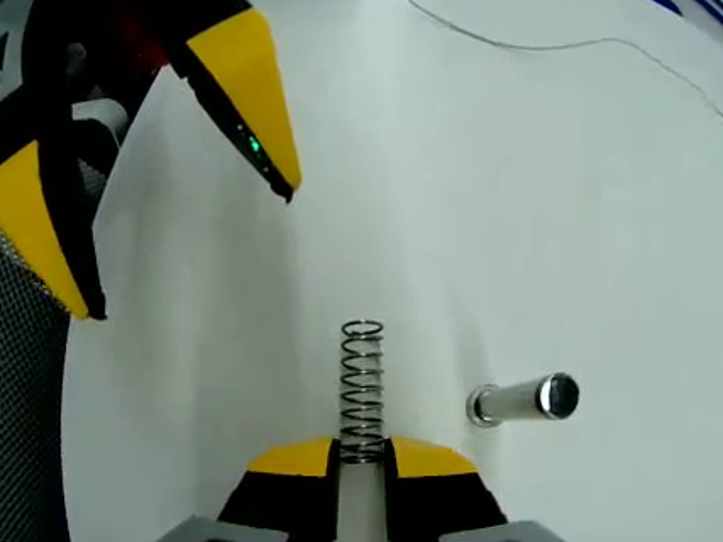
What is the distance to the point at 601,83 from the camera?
0.694 feet

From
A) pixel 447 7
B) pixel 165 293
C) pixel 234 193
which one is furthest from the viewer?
pixel 447 7

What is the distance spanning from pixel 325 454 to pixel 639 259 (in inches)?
7.00

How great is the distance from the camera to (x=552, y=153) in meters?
0.18

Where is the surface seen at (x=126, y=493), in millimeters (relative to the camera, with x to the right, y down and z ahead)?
(-103, 97, 108)

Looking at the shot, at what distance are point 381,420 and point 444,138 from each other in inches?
5.64

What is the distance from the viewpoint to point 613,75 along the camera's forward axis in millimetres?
219

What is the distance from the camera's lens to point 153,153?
0.18 meters

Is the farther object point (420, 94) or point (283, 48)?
point (283, 48)

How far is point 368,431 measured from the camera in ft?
0.40

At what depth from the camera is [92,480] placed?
108 mm

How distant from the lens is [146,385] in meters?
0.13

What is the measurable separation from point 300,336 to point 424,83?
167 mm

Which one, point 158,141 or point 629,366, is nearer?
point 629,366

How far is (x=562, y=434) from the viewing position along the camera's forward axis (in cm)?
11.8

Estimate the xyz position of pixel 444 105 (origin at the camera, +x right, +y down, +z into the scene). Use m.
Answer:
(0.049, -0.097, 0.190)

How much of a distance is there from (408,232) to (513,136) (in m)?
0.09

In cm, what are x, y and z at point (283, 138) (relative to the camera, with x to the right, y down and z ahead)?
(-1.8, -3.0, 7.6)

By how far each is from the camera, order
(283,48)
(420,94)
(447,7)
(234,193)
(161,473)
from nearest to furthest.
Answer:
(161,473) → (234,193) → (420,94) → (283,48) → (447,7)

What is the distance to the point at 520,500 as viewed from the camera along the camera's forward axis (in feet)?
0.36

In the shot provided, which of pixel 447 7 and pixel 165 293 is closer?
pixel 165 293

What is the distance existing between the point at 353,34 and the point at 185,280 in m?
0.21

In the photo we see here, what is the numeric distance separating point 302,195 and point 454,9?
243 millimetres
